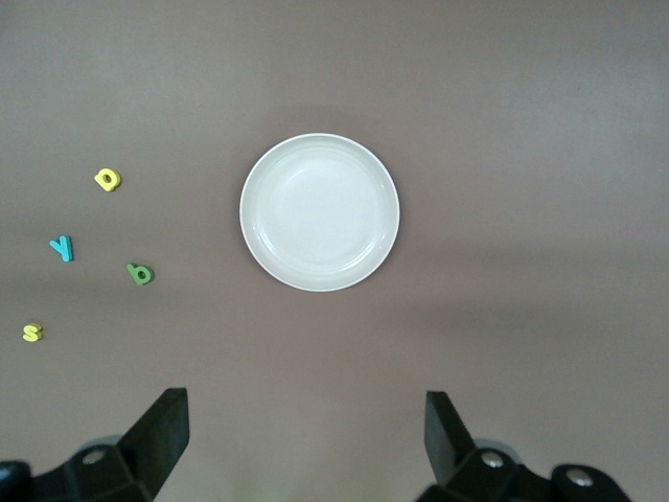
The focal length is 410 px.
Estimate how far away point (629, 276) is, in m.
0.542
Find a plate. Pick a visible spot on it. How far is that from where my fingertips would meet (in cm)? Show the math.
Where the fingertips would meet: at (310, 400), depth ≈ 16.4 cm
Plate: at (319, 206), depth ≈ 52.2 cm
Ahead = object depth − fingertip depth = 52.2 − 16.4 = 35.8 cm
Right of the fingertips ≈ -1.2 cm
Down from the fingertips ≈ -11.9 cm
Straight-line distance = √(ahead² + right² + down²) = √(35.8² + (-1.2)² + (-11.9)²) = 37.7 cm
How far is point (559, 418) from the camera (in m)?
0.595
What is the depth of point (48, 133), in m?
0.505
